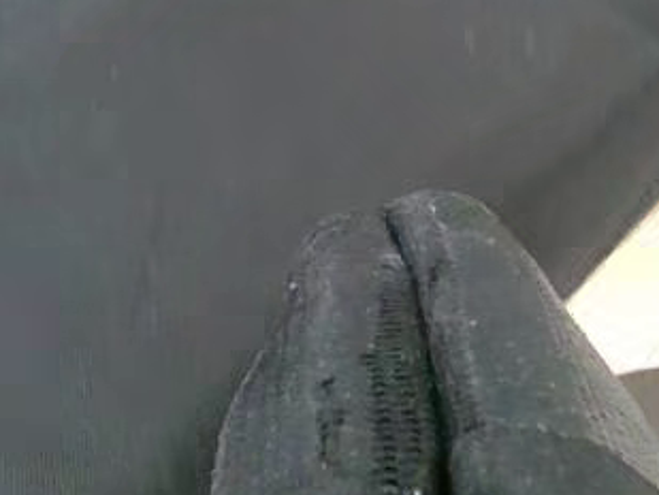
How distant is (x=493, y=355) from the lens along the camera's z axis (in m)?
0.066

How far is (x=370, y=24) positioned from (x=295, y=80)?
0.083 feet

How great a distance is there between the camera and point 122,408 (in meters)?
0.156

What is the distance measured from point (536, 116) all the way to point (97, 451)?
11.9 cm

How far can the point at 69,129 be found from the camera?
0.577ft

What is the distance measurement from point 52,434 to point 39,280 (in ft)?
0.093

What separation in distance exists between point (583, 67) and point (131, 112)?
0.109 meters

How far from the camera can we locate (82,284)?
0.537ft

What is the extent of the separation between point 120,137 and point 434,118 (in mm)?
69

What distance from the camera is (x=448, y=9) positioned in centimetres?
20.9

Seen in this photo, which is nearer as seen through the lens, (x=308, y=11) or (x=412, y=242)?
(x=412, y=242)

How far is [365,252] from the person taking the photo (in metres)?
0.080

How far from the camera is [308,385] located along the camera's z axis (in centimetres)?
6.6

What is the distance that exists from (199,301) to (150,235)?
1.6cm

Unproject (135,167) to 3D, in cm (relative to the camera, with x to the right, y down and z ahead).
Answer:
(-3.9, -1.6, 17.5)

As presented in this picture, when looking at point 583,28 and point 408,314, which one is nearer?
point 408,314

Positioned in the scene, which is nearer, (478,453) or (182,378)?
(478,453)

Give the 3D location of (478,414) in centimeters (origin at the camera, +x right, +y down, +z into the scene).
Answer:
(1.0, 1.2, 6.2)

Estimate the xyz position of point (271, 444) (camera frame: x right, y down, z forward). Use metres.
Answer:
(-0.004, 0.014, 0.064)

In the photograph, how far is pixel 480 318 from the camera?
0.069 meters

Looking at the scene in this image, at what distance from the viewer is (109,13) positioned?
0.188m
